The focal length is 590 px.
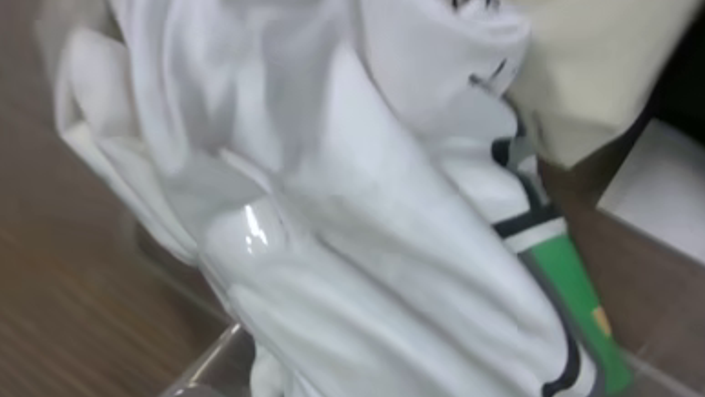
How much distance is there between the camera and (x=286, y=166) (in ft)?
0.502

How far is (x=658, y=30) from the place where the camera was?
0.173m

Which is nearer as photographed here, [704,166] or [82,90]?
[82,90]

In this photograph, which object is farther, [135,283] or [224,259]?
[135,283]

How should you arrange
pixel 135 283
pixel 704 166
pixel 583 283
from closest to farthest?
pixel 583 283 → pixel 704 166 → pixel 135 283

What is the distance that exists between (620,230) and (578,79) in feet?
0.285

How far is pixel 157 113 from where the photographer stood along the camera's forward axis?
136mm

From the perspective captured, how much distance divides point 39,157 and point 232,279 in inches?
6.91

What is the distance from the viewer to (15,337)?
0.258 m

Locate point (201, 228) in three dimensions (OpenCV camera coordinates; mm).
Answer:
(-36, 7, 137)

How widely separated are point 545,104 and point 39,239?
22.1 cm

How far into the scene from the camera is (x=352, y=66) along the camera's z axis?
0.162m

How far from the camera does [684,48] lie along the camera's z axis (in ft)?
0.590

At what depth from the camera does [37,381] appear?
10.09 inches

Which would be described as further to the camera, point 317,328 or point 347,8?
point 347,8

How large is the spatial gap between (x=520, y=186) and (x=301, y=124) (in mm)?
70

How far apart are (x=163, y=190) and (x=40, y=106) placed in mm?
166

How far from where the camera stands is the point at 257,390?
0.144 metres

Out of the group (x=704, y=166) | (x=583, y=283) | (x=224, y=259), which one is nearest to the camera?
(x=224, y=259)

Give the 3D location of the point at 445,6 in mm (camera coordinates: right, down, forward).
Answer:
(24, -52, 168)

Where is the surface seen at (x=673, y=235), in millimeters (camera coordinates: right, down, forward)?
(114, 14, 227)

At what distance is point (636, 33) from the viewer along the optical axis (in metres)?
0.171
